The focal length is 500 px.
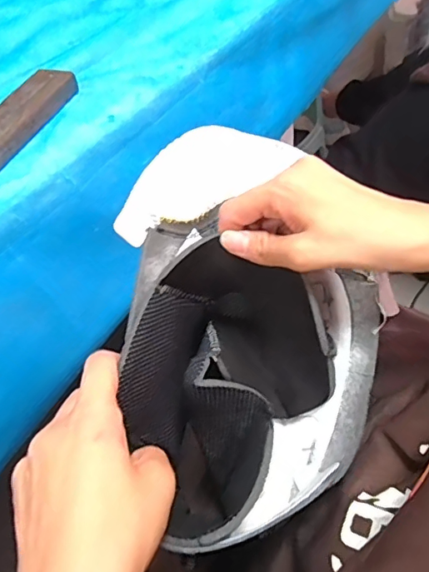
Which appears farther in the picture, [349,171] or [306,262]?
[349,171]

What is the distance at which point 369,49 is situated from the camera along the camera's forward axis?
1.59m

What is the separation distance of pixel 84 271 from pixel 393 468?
0.968ft

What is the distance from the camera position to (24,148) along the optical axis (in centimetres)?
42.5

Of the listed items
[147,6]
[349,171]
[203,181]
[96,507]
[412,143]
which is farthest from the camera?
[349,171]

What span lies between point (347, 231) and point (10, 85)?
0.39 m

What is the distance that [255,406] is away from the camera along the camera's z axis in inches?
13.09

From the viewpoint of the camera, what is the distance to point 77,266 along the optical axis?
447 millimetres

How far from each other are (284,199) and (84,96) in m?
0.27

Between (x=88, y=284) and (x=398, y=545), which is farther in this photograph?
(x=88, y=284)

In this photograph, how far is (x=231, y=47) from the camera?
521 mm

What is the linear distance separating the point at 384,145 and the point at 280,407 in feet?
2.37

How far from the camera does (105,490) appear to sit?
0.25 meters

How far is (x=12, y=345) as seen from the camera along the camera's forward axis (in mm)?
428

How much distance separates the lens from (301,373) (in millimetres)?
363

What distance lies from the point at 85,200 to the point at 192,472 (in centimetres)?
24.2

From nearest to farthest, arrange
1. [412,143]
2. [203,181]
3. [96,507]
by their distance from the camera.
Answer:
[96,507], [203,181], [412,143]

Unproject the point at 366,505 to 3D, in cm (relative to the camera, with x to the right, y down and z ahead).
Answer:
(8.1, 11.5, 27.2)

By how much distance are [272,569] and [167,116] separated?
383 mm

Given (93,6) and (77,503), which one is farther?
(93,6)

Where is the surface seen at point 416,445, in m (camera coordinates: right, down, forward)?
(0.116, 0.090, 0.290)

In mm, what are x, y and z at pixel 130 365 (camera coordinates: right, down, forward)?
(-51, 48, 314)

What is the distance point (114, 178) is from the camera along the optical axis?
449mm
